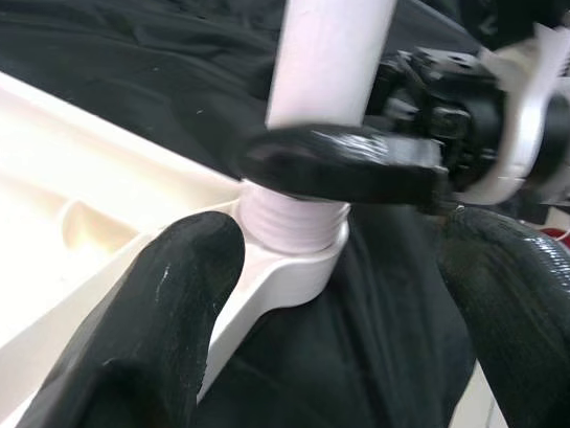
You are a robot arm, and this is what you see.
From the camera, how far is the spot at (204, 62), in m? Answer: Approx. 0.410 meters.
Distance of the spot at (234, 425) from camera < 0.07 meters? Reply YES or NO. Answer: NO.
